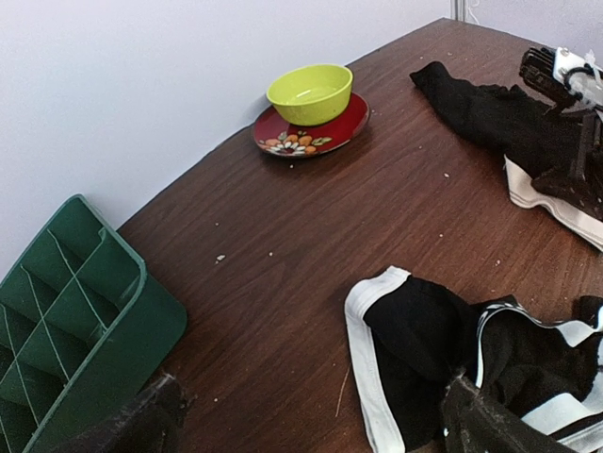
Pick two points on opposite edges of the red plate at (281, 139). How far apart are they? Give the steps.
Real span ≈ 14.8 cm
Edge pixels: (253, 138), (368, 118)
Span in the image = √((368 − 253)² + (138 − 118)²) = 117 px
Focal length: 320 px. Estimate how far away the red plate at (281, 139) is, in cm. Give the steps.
Distance from the camera = focal length × real span ÷ span in the image = 320 × 14.8 ÷ 117 = 40.5 cm
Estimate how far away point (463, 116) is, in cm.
34.3
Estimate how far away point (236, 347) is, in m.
0.254
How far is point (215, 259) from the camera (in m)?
0.317
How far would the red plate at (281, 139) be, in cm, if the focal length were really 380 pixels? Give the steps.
Distance from the camera = focal length × real span ÷ span in the image = 380 × 14.8 ÷ 117 = 48.1 cm
